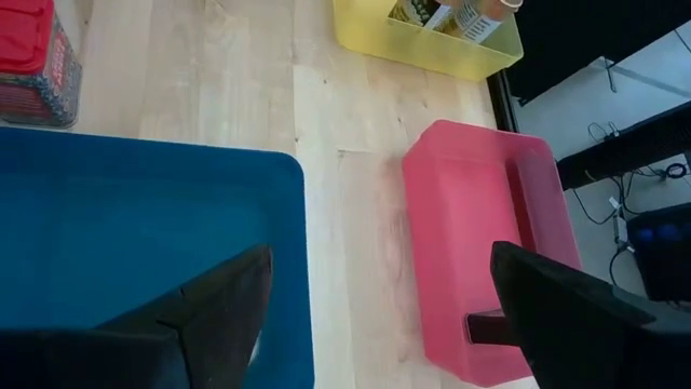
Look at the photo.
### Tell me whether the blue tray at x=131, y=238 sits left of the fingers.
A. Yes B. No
A.

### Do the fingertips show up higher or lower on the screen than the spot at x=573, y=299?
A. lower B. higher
B.

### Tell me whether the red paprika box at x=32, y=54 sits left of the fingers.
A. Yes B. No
A.

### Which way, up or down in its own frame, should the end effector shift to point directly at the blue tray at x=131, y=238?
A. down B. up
A.

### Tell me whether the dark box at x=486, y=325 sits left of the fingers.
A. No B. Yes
A.

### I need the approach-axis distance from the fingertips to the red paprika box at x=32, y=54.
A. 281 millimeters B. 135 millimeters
B.

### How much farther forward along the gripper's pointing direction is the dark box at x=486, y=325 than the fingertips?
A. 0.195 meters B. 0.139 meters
A.

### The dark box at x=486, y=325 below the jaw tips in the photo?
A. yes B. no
A.

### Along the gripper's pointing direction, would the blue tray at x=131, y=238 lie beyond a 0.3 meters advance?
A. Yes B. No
B.

